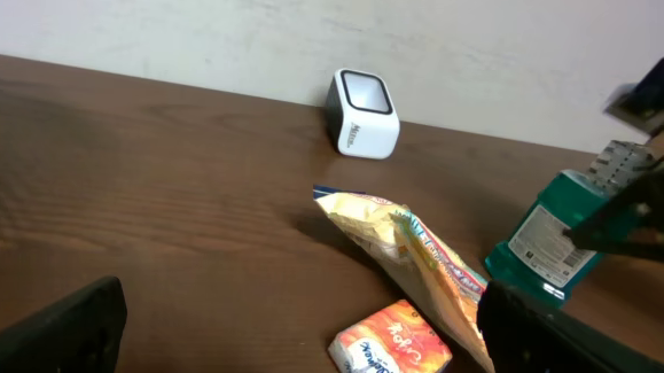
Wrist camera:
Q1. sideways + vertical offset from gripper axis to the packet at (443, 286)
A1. Right by 4.1 inches; down by 4.9 inches.

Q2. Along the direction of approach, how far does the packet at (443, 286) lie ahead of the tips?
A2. 5.2 inches.

